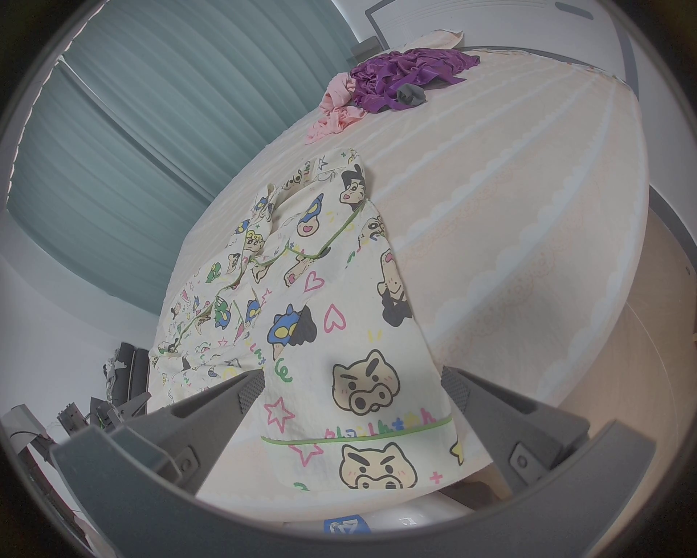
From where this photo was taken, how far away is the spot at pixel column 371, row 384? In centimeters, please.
11.6 cm.
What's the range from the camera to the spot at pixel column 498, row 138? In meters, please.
0.157 m.
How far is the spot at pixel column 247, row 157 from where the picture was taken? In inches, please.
46.9 in.
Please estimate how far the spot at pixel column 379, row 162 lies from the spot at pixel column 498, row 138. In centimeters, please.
16.4 cm.
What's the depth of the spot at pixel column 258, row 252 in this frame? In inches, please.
11.2 in.
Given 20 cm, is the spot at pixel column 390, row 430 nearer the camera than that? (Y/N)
Y.
